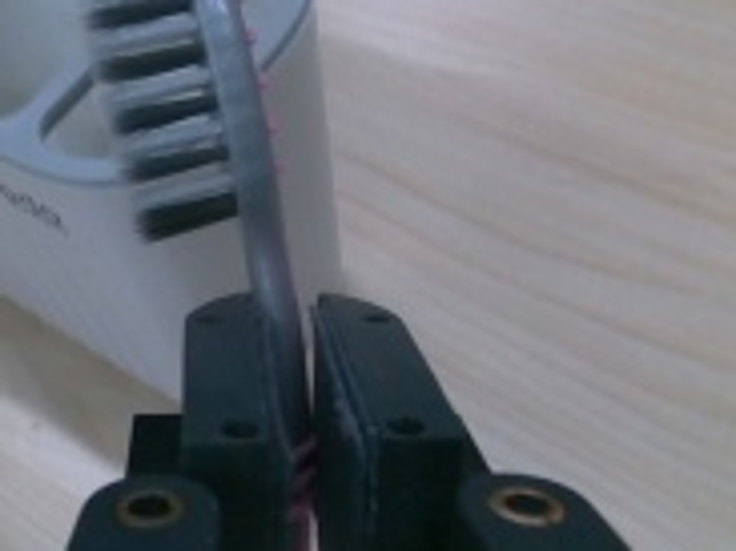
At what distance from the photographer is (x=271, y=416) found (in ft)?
0.27

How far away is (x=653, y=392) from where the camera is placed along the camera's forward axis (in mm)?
256

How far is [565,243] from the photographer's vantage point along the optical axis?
11.27 inches

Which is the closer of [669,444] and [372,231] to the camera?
[669,444]

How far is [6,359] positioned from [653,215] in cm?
21.0

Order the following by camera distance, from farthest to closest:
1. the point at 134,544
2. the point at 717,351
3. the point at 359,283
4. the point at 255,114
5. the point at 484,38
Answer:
the point at 484,38 > the point at 359,283 > the point at 717,351 > the point at 255,114 > the point at 134,544

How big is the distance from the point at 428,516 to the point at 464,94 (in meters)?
0.26

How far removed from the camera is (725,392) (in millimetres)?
255

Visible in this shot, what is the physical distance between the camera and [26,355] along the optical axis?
271 mm

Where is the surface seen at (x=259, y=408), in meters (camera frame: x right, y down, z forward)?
(-0.010, 0.012, 0.081)

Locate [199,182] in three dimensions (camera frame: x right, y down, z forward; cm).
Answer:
(-1.8, -1.0, 9.2)

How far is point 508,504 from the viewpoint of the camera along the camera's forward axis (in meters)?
0.07

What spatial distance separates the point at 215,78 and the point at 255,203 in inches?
0.53

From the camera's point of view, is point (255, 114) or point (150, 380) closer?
point (255, 114)

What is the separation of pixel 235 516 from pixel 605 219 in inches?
9.19

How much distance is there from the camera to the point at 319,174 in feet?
0.74

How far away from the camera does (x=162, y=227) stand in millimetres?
93

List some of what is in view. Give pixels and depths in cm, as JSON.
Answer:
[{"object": "toothbrush", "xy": [243, 138], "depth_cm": 8.9}]
